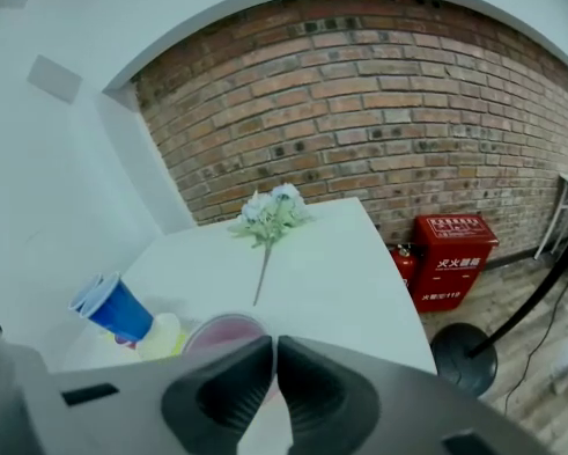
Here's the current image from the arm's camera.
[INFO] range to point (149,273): 17.1 inches
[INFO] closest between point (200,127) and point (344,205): point (344,205)
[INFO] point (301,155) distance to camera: 25.8 inches
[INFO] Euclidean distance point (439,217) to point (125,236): 55.7 inches
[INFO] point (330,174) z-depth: 26.8 inches
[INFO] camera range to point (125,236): 23.5 inches
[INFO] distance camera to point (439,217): 26.4 inches
